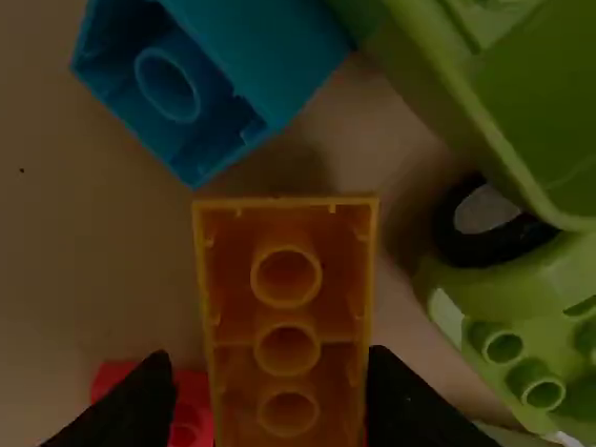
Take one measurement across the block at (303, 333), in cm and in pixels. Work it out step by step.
Physical span: about 3.1 cm
Edge pixels: (204, 333), (369, 333)
Apparent span = 369 - 204 = 165 px
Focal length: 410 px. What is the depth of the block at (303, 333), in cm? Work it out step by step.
Distance from the camera = focal length * physical span / apparent span = 410 * 3.1 / 165 = 7.7 cm
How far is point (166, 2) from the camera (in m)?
0.054
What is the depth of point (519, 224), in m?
0.074
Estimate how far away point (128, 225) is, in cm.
9.6
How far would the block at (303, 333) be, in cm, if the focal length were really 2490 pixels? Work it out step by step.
Distance from the camera = focal length * physical span / apparent span = 2490 * 3.1 / 165 = 46.8 cm
